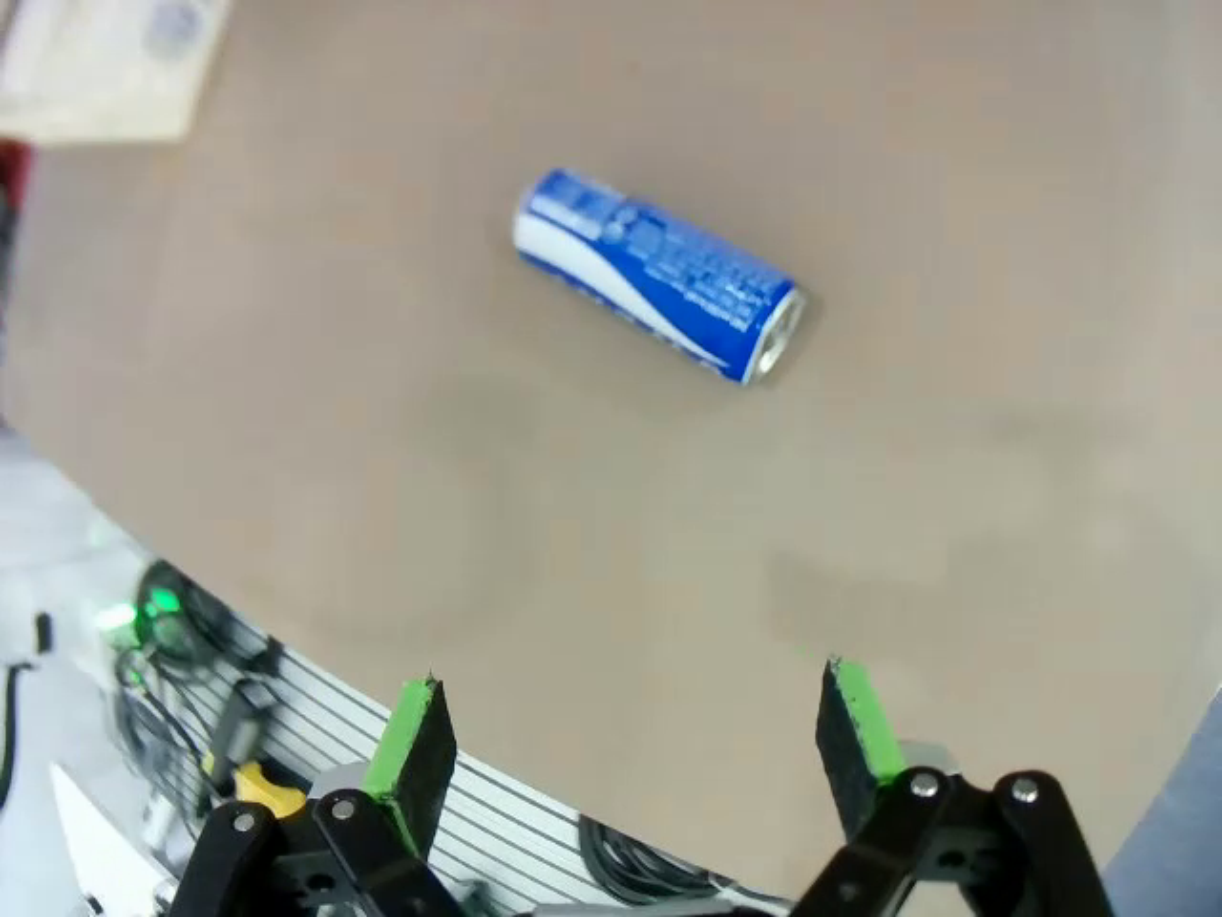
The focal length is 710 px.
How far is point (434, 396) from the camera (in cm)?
39.8
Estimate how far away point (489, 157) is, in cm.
37.0
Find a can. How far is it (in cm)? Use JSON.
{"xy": [701, 295], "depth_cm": 28.6}
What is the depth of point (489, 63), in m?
0.365
